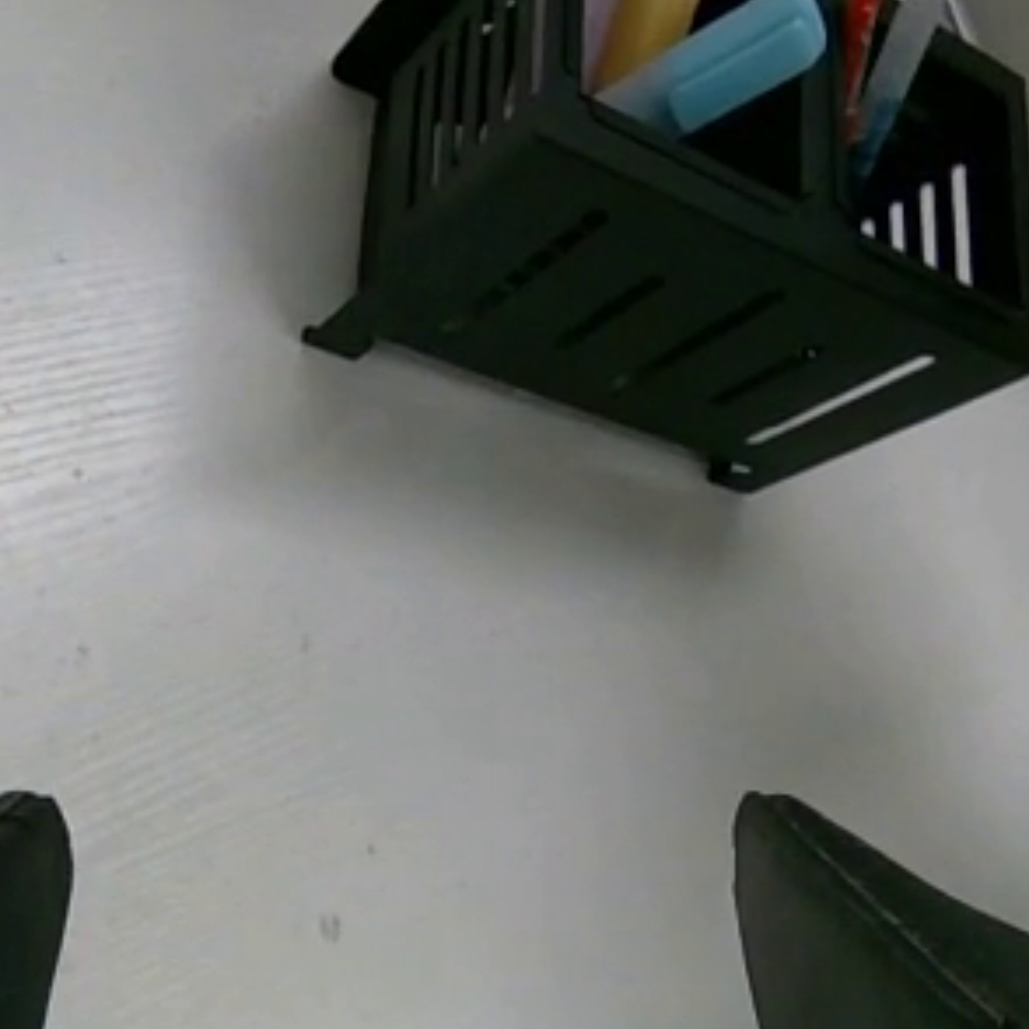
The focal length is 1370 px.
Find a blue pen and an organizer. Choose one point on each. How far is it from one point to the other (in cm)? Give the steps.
Blue pen: pixel (771, 36), depth: about 36.0 cm
Organizer: pixel (701, 292), depth: about 38.5 cm
Gap across the image: about 6.3 cm
Depth gap = 38.5 - 36.0 = 2.5 cm
Straight-line distance = sqrt(gap across the image^2 + depth gap^2) = sqrt(6.3^2 + 2.5^2) = 6.8 cm
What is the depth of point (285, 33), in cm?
44.9
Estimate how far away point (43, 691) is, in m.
0.365
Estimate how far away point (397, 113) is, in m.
0.428
